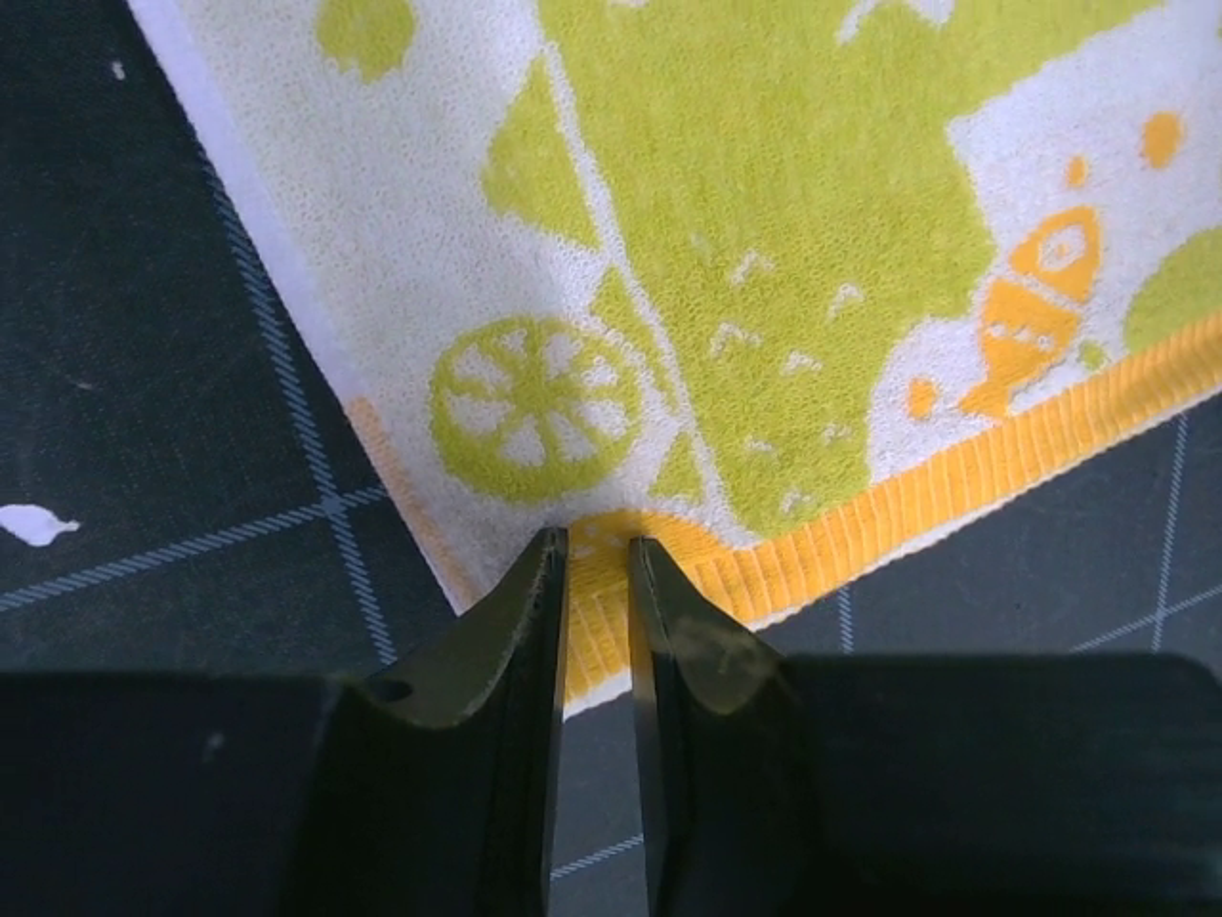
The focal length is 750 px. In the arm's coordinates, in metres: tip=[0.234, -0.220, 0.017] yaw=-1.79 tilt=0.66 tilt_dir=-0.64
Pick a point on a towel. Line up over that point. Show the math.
Towel: pixel (774, 285)
Going straight down, the gripper lands at: (594, 551)
Gap right in the picture ~ 0.036 m
Gap up in the picture ~ 0.052 m
Picture right, in the arm's axes = (cos(yaw), sin(yaw)) = (cos(-1.79), sin(-1.79)) = (-0.217, -0.976)
Picture up, in the arm's axes = (-sin(yaw), cos(yaw)) = (0.976, -0.217)
Move = gap right * picture right + gap up * picture up = 0.036 * (-0.217, -0.976) + 0.052 * (0.976, -0.217) = (0.043, -0.046) m
Goal = tip + move = (0.234, -0.220) + (0.043, -0.046) = (0.277, -0.266) m
Length of the move = sqrt(0.043**2 + (-0.046)**2) = 0.063 m
Lined up already (within 0.02 m)? 0.063 >= 0.02, so no
